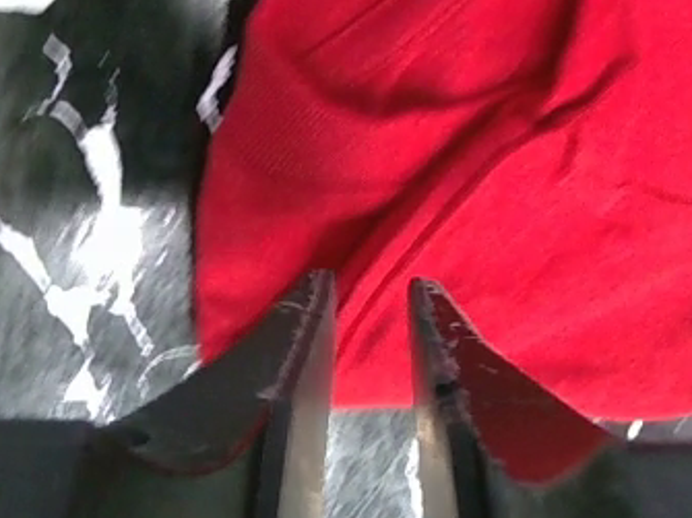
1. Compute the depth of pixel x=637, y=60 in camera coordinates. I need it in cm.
Looks like 17.5 centimeters.
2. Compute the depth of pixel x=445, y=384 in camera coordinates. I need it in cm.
Looks like 9.5 centimeters.
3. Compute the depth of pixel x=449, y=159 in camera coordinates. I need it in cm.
Looks like 16.8 centimeters.
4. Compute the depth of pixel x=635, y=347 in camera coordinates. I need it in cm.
Looks like 22.6 centimeters.
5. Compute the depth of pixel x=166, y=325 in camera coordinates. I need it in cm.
Looks like 17.3 centimeters.
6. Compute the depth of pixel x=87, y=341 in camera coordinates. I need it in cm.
Looks like 16.8 centimeters.
